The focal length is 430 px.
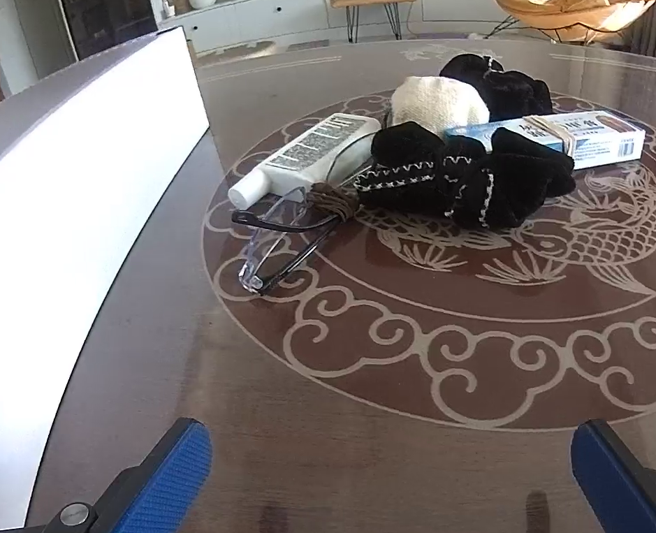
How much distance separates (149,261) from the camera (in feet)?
0.79

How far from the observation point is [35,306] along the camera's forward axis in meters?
0.17

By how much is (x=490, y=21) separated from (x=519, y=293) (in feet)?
9.20

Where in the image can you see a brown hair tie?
[331,202]

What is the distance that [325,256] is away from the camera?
21.5 centimetres

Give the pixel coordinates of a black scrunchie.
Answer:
(469, 184)

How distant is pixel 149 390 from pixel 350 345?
9.1cm

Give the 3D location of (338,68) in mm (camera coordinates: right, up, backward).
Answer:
(6, 221, -447)

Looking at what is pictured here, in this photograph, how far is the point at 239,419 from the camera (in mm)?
155

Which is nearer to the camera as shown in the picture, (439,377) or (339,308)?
(439,377)

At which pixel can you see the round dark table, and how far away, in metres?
[399, 374], 0.158 metres

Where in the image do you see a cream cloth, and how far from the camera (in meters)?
(434, 102), 0.246 meters

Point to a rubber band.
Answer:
[568, 136]

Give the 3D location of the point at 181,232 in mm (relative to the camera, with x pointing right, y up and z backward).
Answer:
(-90, 21, -255)

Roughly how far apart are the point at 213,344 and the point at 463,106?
199 millimetres

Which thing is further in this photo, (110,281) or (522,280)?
(110,281)

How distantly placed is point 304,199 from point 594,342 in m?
0.17

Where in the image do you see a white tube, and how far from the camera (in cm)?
(305, 154), 26.4 cm

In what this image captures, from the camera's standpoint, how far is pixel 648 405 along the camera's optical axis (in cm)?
12.3

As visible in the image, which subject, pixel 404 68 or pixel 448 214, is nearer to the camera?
pixel 448 214

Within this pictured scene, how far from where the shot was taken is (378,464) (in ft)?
0.44

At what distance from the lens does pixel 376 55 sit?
1.552ft

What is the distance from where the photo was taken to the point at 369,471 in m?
0.13
